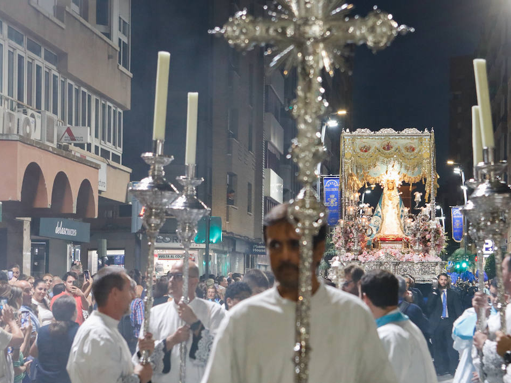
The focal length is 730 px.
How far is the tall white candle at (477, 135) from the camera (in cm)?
489.8
